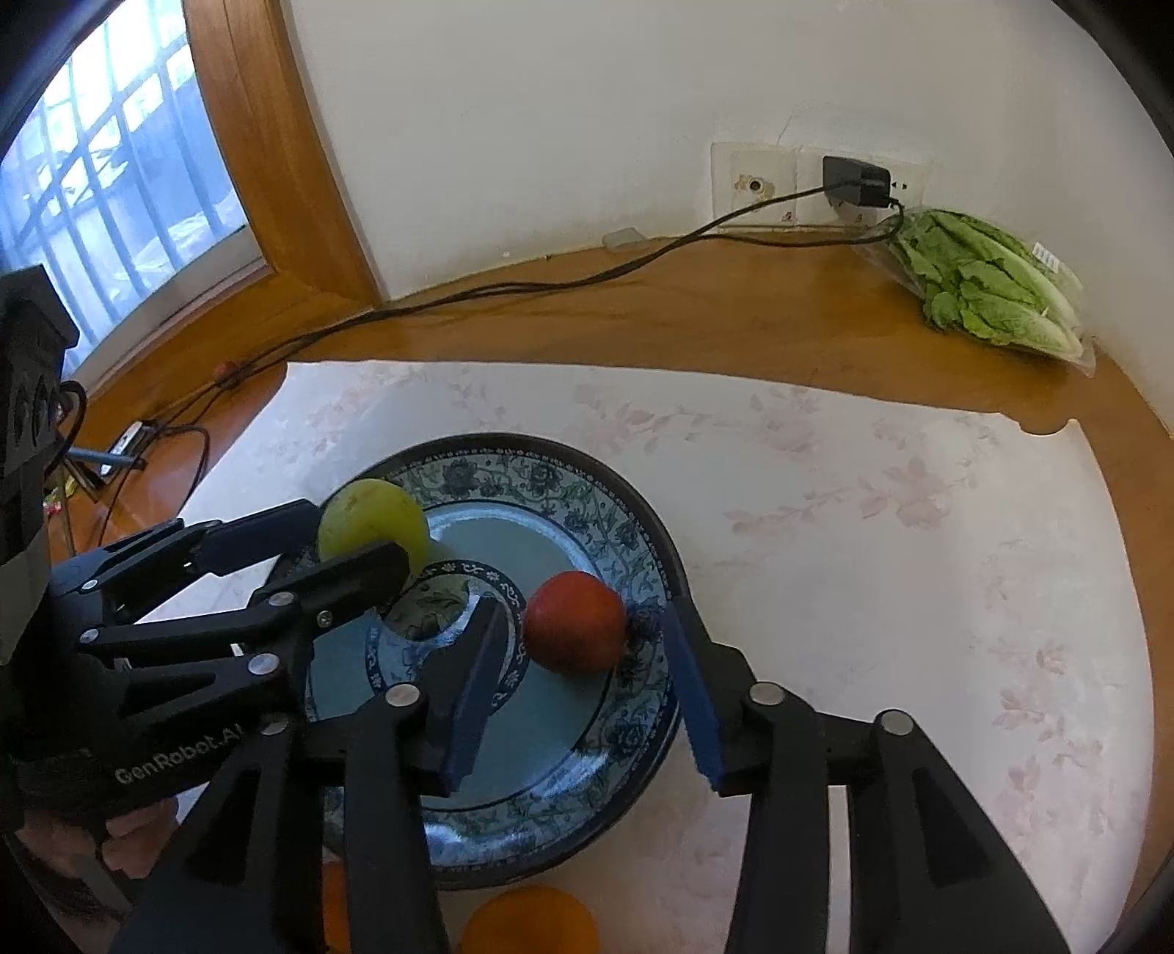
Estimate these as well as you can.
Within the frame, could more equal-width items be lined up side by side to the right of the plugged charger than to its left?
No.
If the arm swaps the places of the red fruit at <577, 622> and the plugged charger, which way does the plugged charger travel in the image, left or right?
Left.
Tearing strips off a print of this image starting at its bottom, which of the yellow-green fruit at <370, 518> or the plugged charger is torn away first?
The yellow-green fruit.
Suppose the red fruit at <577, 622> is to be moved into the yellow-green fruit at <370, 518>'s column of the photo. Is the needed shift toward the right?
No.
To protect a centred gripper from the yellow-green fruit at <370, 518>, on which side should a bumper pad go, right or left?
Left.
